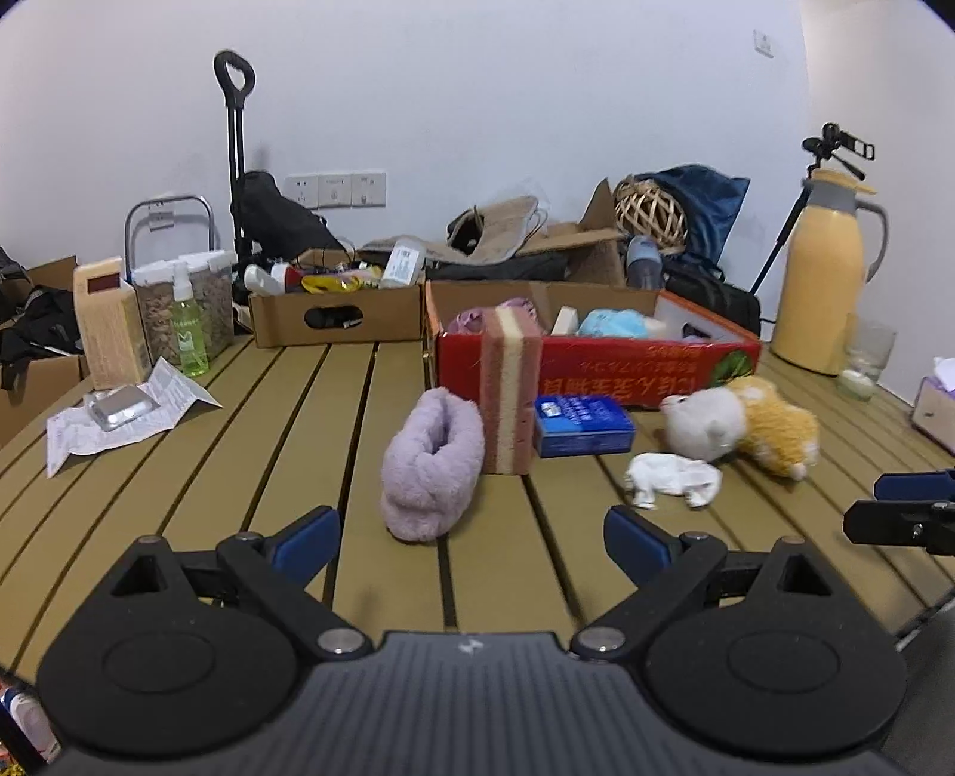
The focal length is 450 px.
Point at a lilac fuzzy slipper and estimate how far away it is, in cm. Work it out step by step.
Position in the image: (433, 463)
Opposite edges: (385, 451), (478, 483)
Span in the image = sqrt((478 - 385)^2 + (483 - 451)^2) = 98 px
Actual span: about 5.0 cm
Depth = focal length * actual span / span in the image = 450 * 5.0 / 98 = 23.0 cm
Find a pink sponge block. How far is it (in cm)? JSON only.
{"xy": [511, 388], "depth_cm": 26.6}
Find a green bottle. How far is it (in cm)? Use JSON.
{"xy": [190, 329], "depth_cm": 41.0}
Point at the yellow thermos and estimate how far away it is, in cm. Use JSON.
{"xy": [827, 269], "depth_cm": 46.2}
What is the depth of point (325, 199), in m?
0.976
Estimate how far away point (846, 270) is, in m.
0.445
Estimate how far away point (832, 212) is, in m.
0.443
